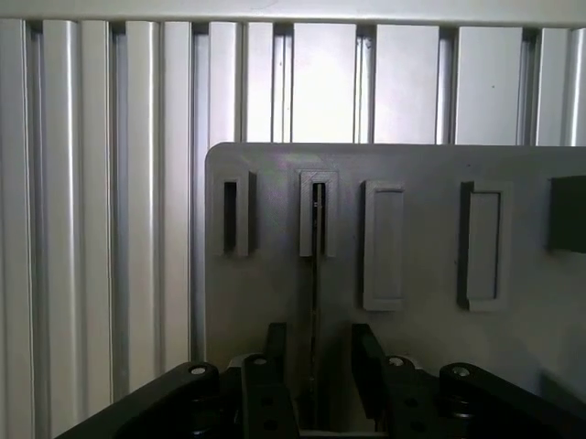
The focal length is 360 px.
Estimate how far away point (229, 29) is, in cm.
17.2
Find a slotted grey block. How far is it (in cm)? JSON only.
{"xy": [318, 215], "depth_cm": 14.7}
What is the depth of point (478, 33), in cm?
17.1
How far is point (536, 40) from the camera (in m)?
0.174
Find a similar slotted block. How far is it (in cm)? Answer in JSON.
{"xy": [235, 215], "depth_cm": 14.9}
